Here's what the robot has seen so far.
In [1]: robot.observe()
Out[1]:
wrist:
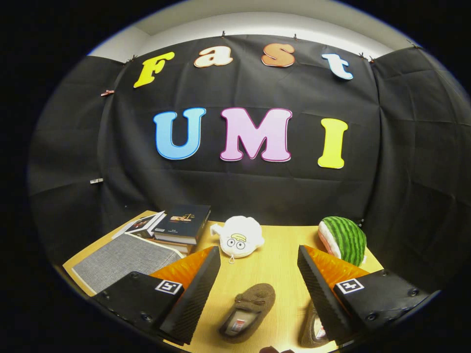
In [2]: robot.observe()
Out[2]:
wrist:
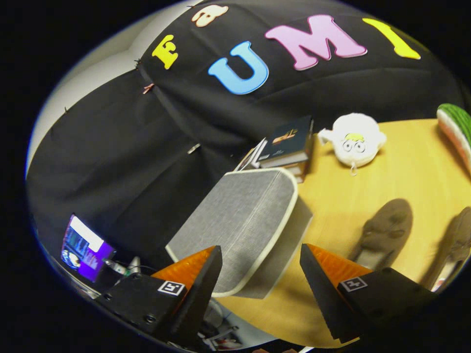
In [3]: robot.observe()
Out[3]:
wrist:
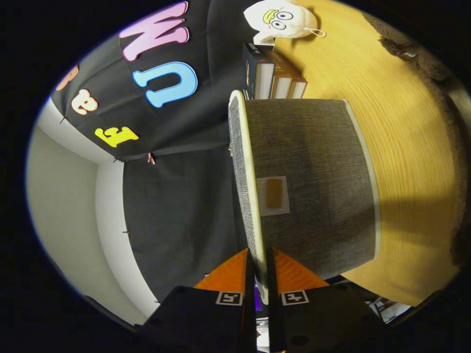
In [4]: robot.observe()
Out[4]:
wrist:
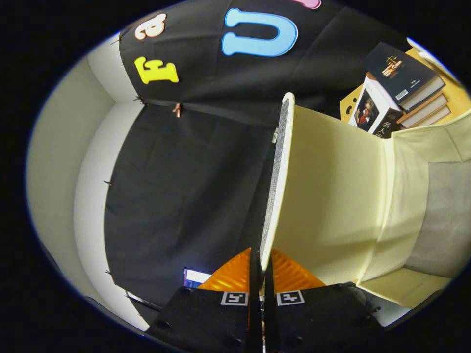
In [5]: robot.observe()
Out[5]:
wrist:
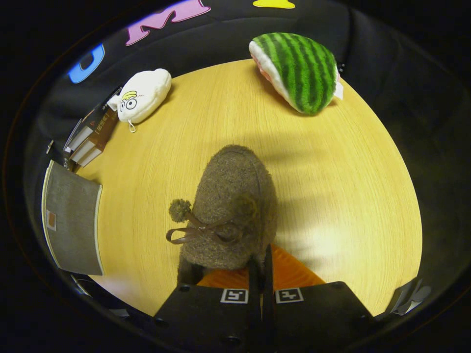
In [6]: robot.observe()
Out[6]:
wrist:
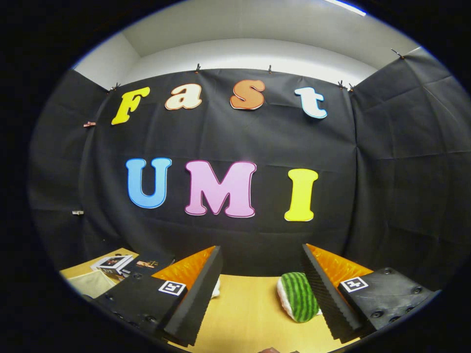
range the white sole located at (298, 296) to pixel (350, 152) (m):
0.932
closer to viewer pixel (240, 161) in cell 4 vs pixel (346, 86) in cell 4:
pixel (346, 86) in cell 4
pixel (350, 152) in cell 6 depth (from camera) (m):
0.799
